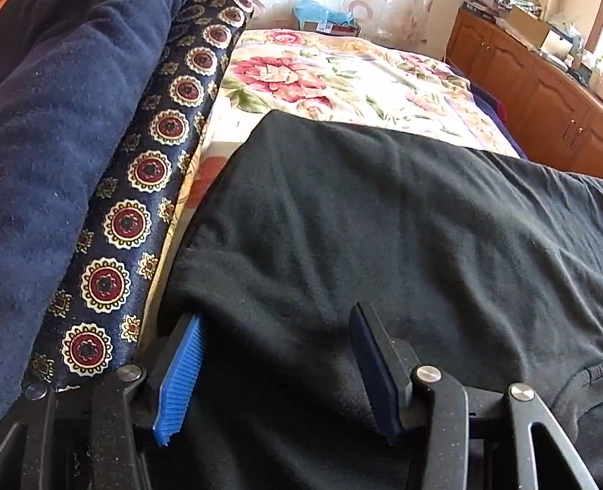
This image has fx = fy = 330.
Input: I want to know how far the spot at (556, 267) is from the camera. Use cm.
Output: 15.6 centimeters.
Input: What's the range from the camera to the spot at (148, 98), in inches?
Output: Its depth is about 4.0 inches.
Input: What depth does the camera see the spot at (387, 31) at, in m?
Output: 1.573 meters from the camera.
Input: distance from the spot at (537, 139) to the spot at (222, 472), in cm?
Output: Roughly 163.3 centimeters.
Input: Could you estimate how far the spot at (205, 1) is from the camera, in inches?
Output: Depth: 5.1 inches.
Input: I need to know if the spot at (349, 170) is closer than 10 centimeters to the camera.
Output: No
